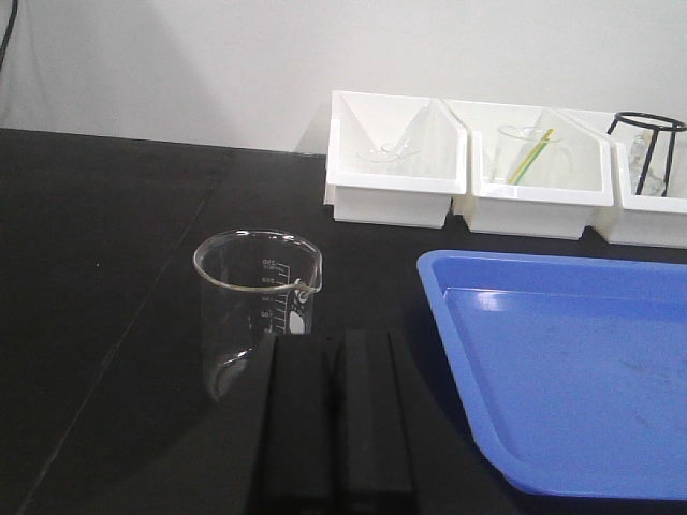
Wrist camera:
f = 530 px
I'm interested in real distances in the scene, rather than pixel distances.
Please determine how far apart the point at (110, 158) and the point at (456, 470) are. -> about 76.5 cm
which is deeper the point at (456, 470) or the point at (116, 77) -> the point at (116, 77)
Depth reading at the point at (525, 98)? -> about 80.9 cm
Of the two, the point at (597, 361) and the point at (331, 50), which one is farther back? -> the point at (331, 50)
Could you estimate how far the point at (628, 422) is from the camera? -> about 34.9 cm
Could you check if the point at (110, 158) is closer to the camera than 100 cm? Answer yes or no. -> yes
